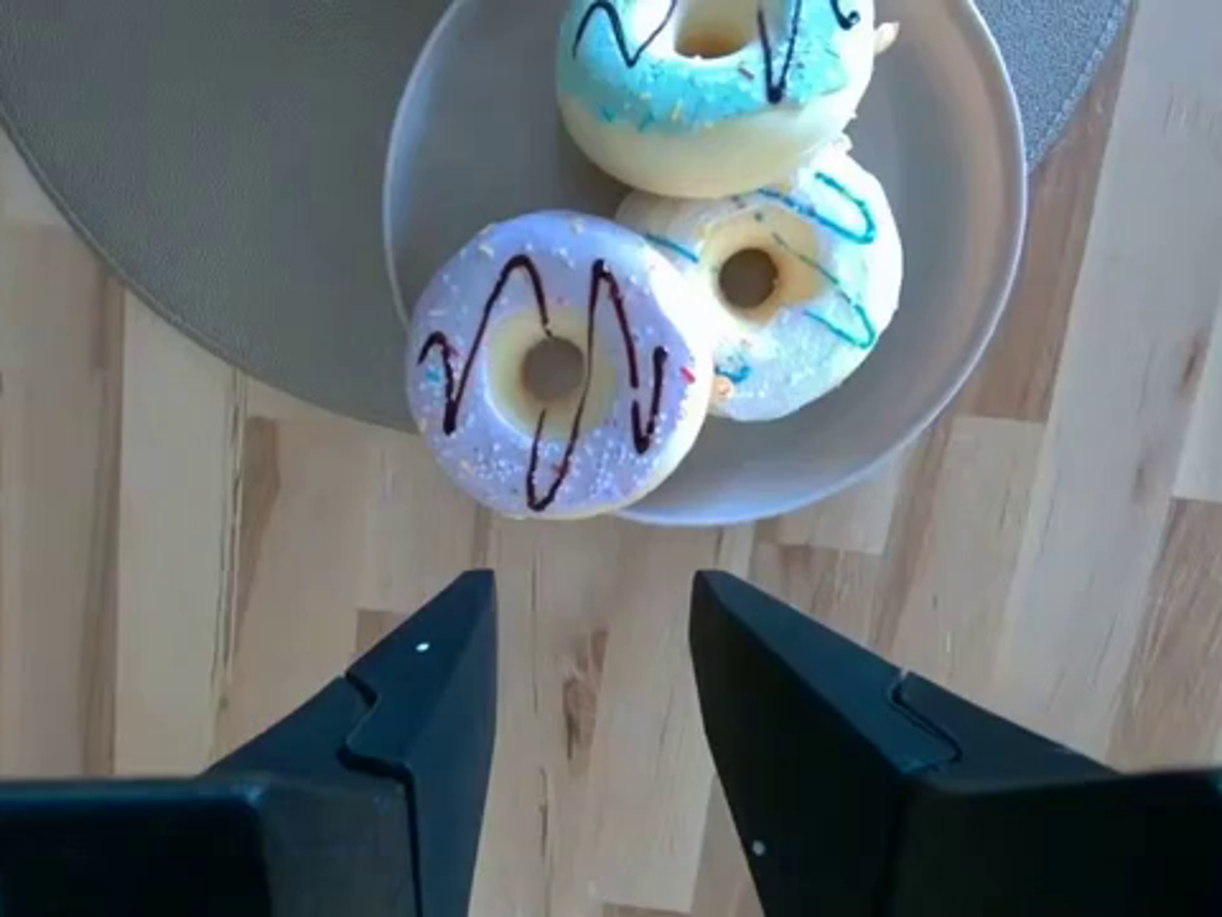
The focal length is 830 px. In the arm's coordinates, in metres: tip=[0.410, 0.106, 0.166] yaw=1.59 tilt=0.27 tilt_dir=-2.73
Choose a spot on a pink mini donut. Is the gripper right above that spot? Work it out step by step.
Pink mini donut: pixel (556, 436)
Where the gripper would land: (608, 486)
Error right in the picture ≈ -0.015 m
Error up in the picture ≈ 0.013 m
Picture right, in the arm's axes = (cos(yaw), sin(yaw)) = (cos(1.59), sin(1.59)) = (-0.019, 1.000)
Picture up, in the arm's axes = (-sin(yaw), cos(yaw)) = (-1.000, -0.019)
Move = error right × picture right + error up × picture up = -0.015 × (-0.019, 1.000) + 0.013 × (-1.000, -0.019) = (-0.013, -0.015) m
Goal = tip + move = (0.410, 0.106) + (-0.013, -0.015) = (0.397, 0.091) m
Length of the move = √((-0.013)² + (-0.015)²) = 0.01985 m
Lined up (within 0.02 m)? 0.01985 < 0.02, so yes
